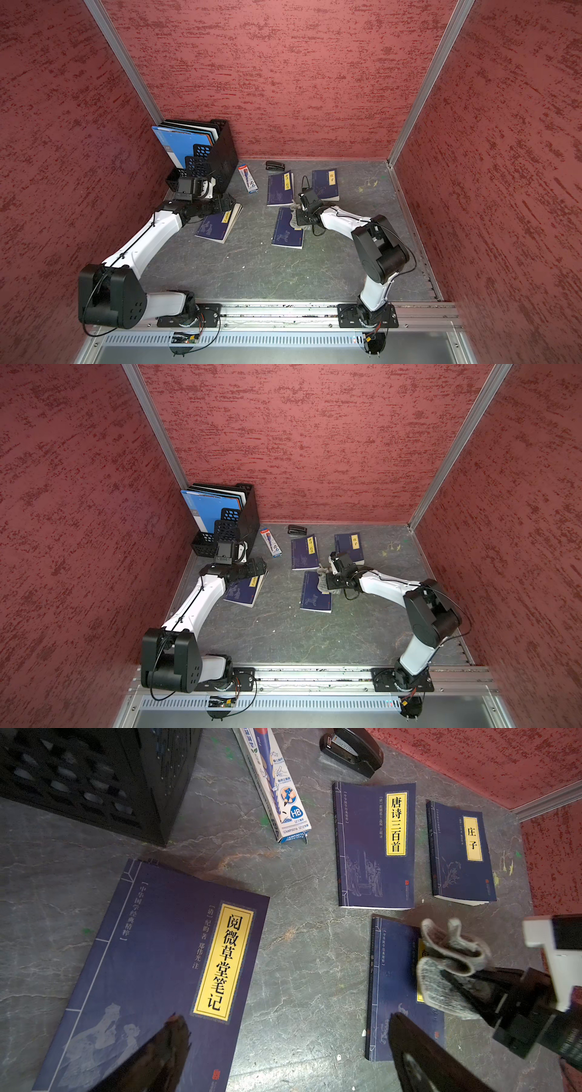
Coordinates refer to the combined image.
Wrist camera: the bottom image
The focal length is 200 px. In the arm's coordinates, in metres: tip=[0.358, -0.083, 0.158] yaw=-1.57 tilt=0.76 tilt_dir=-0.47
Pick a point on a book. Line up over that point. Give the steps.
Book: pixel (400, 995)
Spot straight below the gripper: (246, 990)
Error right in the picture ~ 0.243 m
Error up in the picture ~ -0.030 m
Picture right, in the arm's axes = (cos(yaw), sin(yaw)) = (cos(-1.57), sin(-1.57)) = (0.001, -1.000)
Picture up, in the arm's axes = (-sin(yaw), cos(yaw)) = (1.000, 0.001)
Move = error right * picture right + error up * picture up = 0.243 * (0.001, -1.000) + (-0.030) * (1.000, 0.001) = (-0.030, -0.243) m
New position = tip + move = (0.358, -0.083) + (-0.030, -0.243) = (0.328, -0.326) m
Distance to move = sqrt((-0.030)**2 + (-0.243)**2) = 0.245 m
Lined up to begin with (within 0.02 m)? 0.245 >= 0.02, so no
